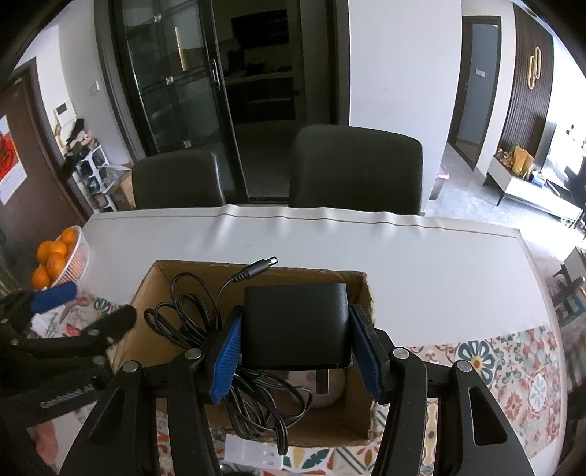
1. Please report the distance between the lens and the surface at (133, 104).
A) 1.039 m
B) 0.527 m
A) 1.039 m
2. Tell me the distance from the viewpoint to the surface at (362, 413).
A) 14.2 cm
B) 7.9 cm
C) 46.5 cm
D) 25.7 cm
A) 14.2 cm
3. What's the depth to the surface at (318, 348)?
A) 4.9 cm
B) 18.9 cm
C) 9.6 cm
C) 9.6 cm
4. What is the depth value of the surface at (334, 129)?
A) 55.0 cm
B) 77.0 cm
A) 55.0 cm
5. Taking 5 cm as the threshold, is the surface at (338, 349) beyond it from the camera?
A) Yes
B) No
A) Yes
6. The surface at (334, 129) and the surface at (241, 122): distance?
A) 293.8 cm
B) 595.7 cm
A) 293.8 cm
